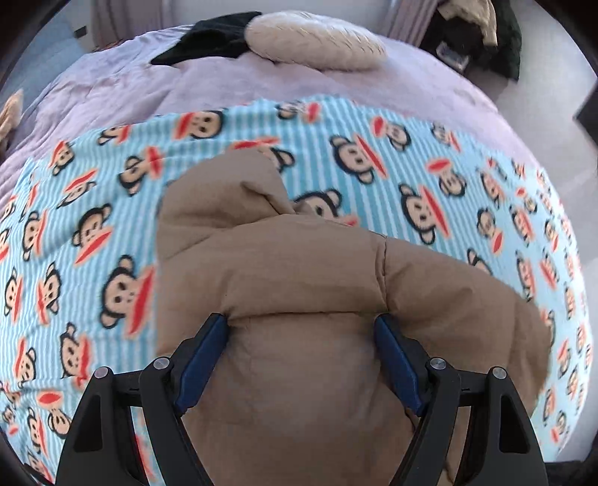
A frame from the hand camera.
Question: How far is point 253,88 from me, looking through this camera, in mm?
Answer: 328 mm

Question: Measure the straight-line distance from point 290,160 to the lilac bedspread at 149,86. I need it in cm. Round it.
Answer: 43 cm

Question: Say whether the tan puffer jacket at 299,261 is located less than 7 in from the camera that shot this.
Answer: yes

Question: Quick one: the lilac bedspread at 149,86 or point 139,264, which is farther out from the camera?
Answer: the lilac bedspread at 149,86

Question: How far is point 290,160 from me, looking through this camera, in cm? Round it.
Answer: 26 cm

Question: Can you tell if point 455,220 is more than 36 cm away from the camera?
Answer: no

